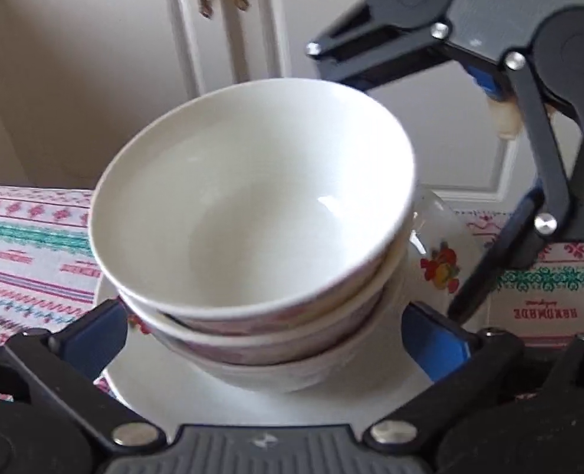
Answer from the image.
**depth from camera for the spot at [114, 107]
Use millimetres. Reply in plain English.**
Along the camera's viewing axis, the spot at [114, 107] is 831mm out.

**Distance of the spot at [533, 365] from the lens? Use millimetres. Reply in plain English.**
The spot at [533, 365] appears at a camera distance of 98mm.

**If I drew a straight line from the spot at [114, 107] to the spot at [290, 177], how long would it be? Use millimetres. Reply in plain English.**
Going straight from the spot at [114, 107] to the spot at [290, 177] covers 793mm.

**What distance separates the spot at [423, 414] from the camera? Use millimetres. Reply in plain English.**
From the lens, the spot at [423, 414] is about 68mm away.

**What's the z-distance of the spot at [290, 177] from the camera? Use millimetres. Reply in plain English.**
The spot at [290, 177] is at a depth of 172mm.

**How far is the spot at [81, 6] from me, looking through this camera? Use millimetres. Reply in plain English.**
From the viewpoint of this photo, the spot at [81, 6] is 672mm away.

**For this image, determine the depth of the spot at [281, 0]. Use millimetres. Reply in plain English.**
The spot at [281, 0] lies at roughly 637mm from the camera.

**What's the range from the camera to the spot at [327, 124]? Use millimetres. Reply in plain English.**
The depth of the spot at [327, 124] is 164mm.

